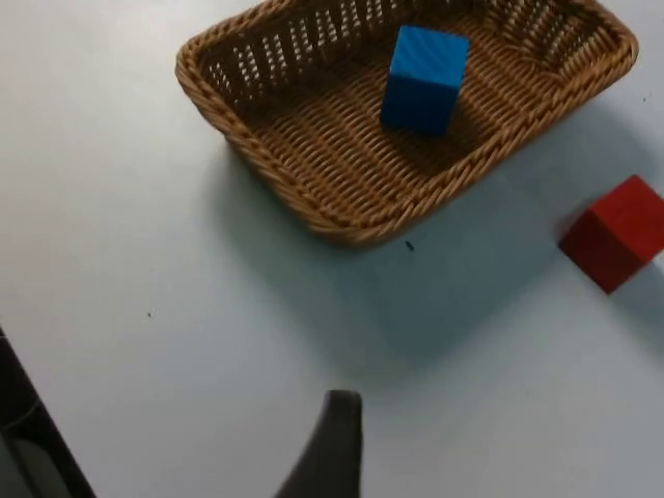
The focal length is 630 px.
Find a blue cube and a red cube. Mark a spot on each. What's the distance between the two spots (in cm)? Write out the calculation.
Blue cube: pixel (424, 64), depth ≈ 43.7 cm
Red cube: pixel (617, 248), depth ≈ 40.6 cm
Gap in the image plane ≈ 17.4 cm
Depth gap = 43.7 - 40.6 = 3.1 cm
Straight-line distance = √(gap in the image plane² + depth gap²) = √(17.4² + 3.1²) = 17.7 cm
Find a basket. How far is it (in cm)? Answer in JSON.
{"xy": [302, 198], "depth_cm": 37.3}
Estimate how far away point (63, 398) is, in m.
0.375
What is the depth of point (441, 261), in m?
0.441
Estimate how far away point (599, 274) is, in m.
0.433
